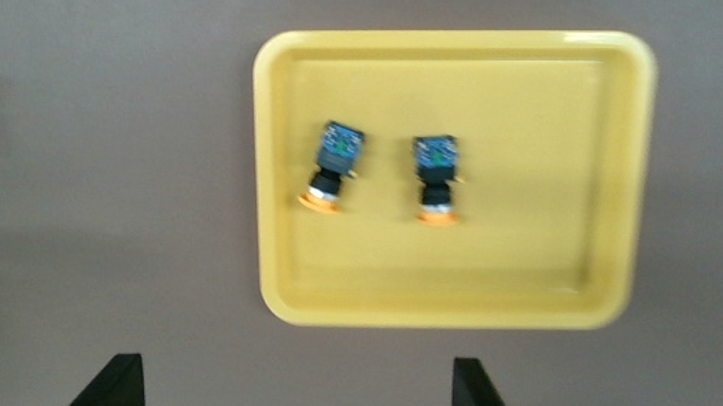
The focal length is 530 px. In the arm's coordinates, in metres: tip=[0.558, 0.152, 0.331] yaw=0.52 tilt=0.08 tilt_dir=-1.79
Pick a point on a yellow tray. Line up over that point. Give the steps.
Yellow tray: at (545, 110)
Where the gripper would land: (343, 183)
Gap right in the image ~ 0.180 m
Gap up in the image ~ 0.062 m
Image right, in the arm's axes = (cos(yaw), sin(yaw)) = (cos(0.52), sin(0.52)) = (0.868, 0.497)
Image up, in the arm's axes = (-sin(yaw), cos(yaw)) = (-0.497, 0.868)
Move = gap right * image right + gap up * image up = 0.180 * (0.868, 0.497) + 0.062 * (-0.497, 0.868) = (0.125, 0.143) m
New position = tip + move = (0.558, 0.152) + (0.125, 0.143) = (0.683, 0.295) m
Length of the move = sqrt(0.125**2 + 0.143**2) = 0.190 m
Lined up to begin with (within 0.02 m)? 0.190 >= 0.02, so no
